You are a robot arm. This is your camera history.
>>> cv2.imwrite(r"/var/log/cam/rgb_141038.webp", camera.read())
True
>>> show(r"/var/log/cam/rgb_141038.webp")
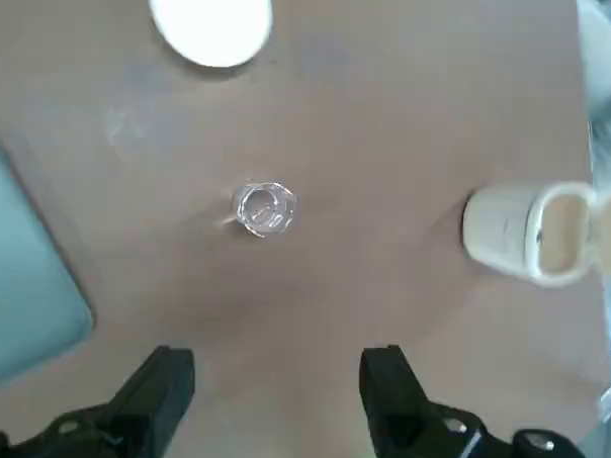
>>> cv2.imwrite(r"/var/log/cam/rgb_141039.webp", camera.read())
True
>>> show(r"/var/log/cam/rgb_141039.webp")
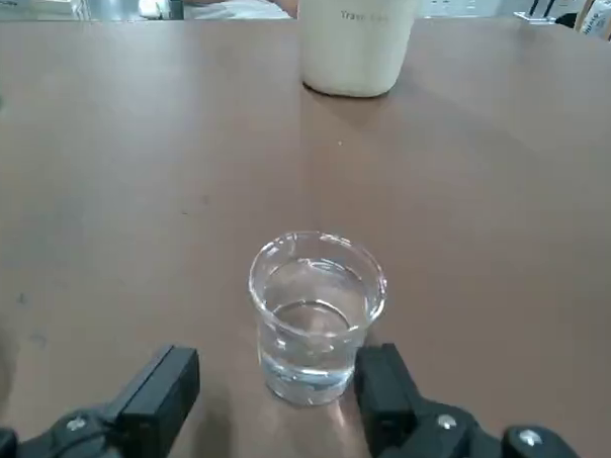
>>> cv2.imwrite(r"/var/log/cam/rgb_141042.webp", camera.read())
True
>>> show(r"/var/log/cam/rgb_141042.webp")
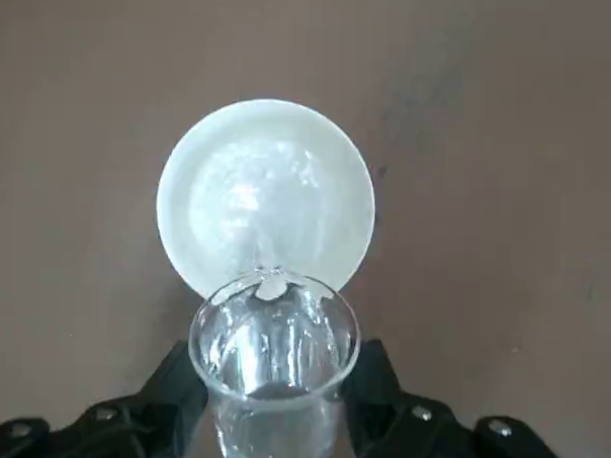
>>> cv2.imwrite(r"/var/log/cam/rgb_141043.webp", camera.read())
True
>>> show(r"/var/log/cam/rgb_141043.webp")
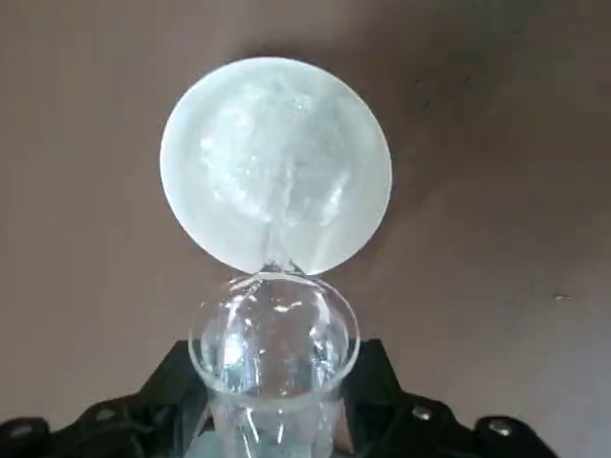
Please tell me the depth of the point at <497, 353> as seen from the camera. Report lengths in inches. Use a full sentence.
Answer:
The estimated depth of the point at <497, 353> from the camera is 11.8 inches.
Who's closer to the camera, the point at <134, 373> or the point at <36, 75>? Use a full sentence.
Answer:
Depth-wise, of the point at <134, 373> and the point at <36, 75>, the nearer is the point at <36, 75>.
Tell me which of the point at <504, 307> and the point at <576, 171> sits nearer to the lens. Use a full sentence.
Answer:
Between the point at <504, 307> and the point at <576, 171>, the one that comes first in depth is the point at <576, 171>.
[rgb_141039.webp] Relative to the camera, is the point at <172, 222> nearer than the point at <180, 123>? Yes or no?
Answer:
yes
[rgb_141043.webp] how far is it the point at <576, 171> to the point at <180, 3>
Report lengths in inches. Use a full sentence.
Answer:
From the point at <576, 171> to the point at <180, 3> it is 9.5 inches.
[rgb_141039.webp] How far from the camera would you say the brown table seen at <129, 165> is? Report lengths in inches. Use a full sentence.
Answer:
The camera is separated from the brown table seen at <129, 165> by 13.3 inches.
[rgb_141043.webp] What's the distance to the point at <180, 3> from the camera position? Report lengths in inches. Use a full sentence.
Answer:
The depth of the point at <180, 3> is 8.1 inches.
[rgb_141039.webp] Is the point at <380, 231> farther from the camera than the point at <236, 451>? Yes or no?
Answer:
yes
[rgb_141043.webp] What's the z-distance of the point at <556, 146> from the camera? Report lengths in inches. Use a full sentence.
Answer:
In camera coordinates, the point at <556, 146> has a depth of 8.8 inches.
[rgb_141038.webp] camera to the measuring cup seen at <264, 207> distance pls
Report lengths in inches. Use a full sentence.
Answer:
The depth at the measuring cup seen at <264, 207> is 19.6 inches.
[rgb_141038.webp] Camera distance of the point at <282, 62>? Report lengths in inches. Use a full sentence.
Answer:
The image puts the point at <282, 62> at a depth of 18.9 inches.
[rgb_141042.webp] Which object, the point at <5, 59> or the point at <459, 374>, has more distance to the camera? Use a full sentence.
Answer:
Of the point at <5, 59> and the point at <459, 374>, the one with the larger depth is the point at <459, 374>.
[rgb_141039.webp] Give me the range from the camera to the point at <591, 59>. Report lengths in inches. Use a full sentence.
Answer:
The point at <591, 59> appears at a camera distance of 25.2 inches.
